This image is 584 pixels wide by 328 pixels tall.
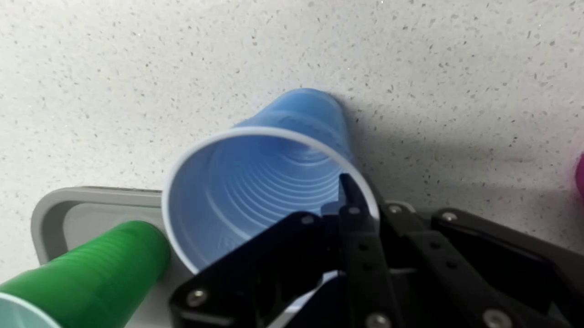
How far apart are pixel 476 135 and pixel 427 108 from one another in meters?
0.038

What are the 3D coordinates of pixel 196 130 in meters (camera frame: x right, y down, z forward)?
(-0.078, -0.023, 0.265)

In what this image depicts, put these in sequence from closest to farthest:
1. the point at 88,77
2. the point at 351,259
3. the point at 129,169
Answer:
the point at 351,259
the point at 88,77
the point at 129,169

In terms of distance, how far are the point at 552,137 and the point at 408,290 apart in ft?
0.643

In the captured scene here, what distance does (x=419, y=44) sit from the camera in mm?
216

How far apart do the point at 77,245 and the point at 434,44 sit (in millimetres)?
355

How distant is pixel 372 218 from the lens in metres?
0.121

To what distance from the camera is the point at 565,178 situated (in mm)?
225

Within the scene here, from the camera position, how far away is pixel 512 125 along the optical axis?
0.724ft

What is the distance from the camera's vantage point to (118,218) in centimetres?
30.3

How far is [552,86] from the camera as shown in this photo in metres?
0.209

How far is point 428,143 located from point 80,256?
25.7cm

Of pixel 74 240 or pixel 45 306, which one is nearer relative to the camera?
pixel 45 306

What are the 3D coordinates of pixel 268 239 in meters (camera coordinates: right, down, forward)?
(-0.009, 0.026, 0.109)

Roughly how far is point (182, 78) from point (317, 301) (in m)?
0.214

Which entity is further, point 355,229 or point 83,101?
point 83,101

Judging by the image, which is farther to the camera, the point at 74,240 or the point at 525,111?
the point at 74,240

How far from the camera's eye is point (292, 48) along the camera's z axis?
9.10 inches

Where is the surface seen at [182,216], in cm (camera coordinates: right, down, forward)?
(-5.2, 2.6, 15.3)

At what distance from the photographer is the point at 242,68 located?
242 mm

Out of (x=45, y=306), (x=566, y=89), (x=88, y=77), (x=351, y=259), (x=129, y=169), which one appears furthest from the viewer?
(x=129, y=169)

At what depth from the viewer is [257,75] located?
0.242m

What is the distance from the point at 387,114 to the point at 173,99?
6.40 inches
